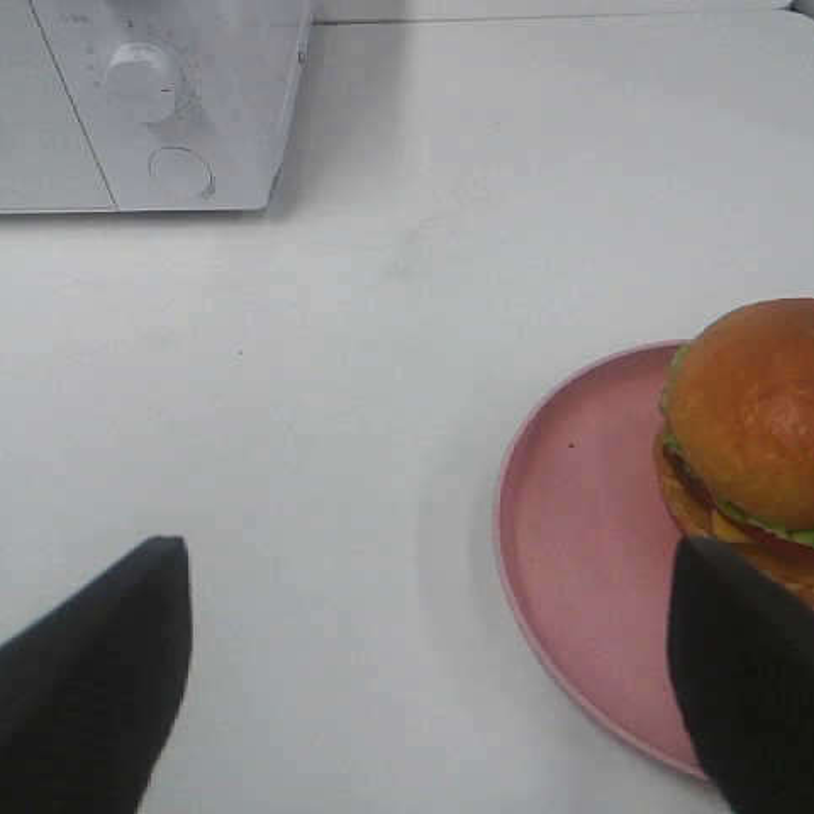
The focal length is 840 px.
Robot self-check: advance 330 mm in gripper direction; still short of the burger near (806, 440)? Nope.
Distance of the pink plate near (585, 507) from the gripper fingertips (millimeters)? 281
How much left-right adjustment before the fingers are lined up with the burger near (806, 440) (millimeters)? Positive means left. -140
